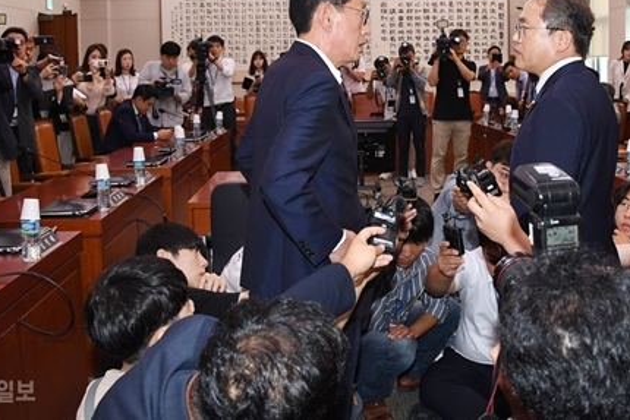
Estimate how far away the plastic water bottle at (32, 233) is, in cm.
257.2
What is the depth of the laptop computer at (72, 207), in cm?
327.0
